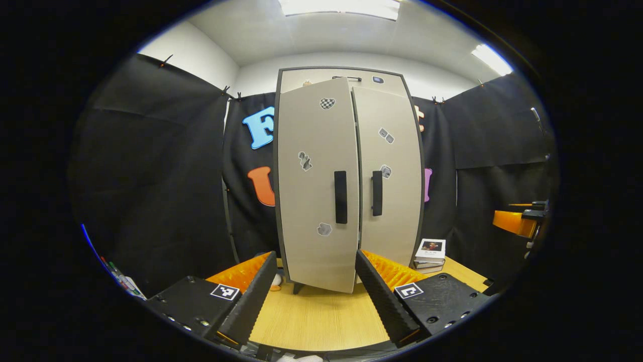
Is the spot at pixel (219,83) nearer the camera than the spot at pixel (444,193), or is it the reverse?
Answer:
the spot at pixel (444,193)
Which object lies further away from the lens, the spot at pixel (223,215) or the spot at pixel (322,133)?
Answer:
the spot at pixel (223,215)
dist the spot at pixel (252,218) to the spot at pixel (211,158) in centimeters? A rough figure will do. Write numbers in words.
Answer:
fifty-five centimetres
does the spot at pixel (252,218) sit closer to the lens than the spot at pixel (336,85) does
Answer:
no
